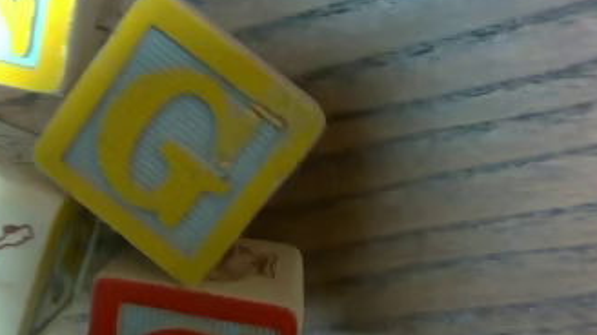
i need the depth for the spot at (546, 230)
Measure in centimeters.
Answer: In camera coordinates, the spot at (546, 230) has a depth of 11.2 cm.
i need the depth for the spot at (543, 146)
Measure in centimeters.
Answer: In camera coordinates, the spot at (543, 146) has a depth of 11.0 cm.
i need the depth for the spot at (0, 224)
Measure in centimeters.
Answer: In camera coordinates, the spot at (0, 224) has a depth of 8.1 cm.
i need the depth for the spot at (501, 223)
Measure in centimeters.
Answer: In camera coordinates, the spot at (501, 223) has a depth of 11.2 cm.
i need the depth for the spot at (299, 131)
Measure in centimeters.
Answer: In camera coordinates, the spot at (299, 131) has a depth of 7.7 cm.
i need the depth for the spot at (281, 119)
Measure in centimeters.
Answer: In camera coordinates, the spot at (281, 119) has a depth of 7.7 cm.
